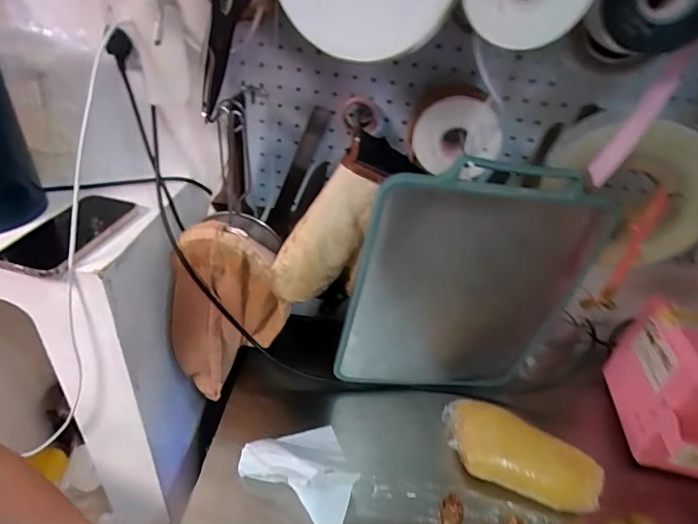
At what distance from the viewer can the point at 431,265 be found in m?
0.523

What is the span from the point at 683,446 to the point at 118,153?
33.13 inches

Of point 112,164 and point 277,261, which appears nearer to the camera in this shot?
point 277,261

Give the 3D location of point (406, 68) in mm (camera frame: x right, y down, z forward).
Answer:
(72, -244, 556)

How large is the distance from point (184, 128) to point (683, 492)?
0.883 m

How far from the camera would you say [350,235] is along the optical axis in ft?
1.823

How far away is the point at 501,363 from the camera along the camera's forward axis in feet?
2.217

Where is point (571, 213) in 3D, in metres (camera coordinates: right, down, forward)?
(0.248, -0.054, 0.491)

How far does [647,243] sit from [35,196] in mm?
776

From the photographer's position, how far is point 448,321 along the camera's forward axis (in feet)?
1.962

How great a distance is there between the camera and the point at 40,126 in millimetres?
605

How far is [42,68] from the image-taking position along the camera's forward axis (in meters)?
0.570

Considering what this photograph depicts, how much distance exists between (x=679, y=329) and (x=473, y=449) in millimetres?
316

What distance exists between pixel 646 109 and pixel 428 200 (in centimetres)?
23.0

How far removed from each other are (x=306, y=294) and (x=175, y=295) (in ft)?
0.696

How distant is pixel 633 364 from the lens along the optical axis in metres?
0.671

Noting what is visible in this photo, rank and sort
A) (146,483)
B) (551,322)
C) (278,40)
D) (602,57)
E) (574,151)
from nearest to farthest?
1. (602,57)
2. (574,151)
3. (278,40)
4. (551,322)
5. (146,483)

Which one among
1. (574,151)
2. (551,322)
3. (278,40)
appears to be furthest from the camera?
(551,322)

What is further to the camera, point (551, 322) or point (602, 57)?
point (551, 322)

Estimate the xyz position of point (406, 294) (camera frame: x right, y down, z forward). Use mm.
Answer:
(73, 41, 558)

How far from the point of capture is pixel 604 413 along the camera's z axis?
714mm

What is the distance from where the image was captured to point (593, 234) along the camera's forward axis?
1.683 ft
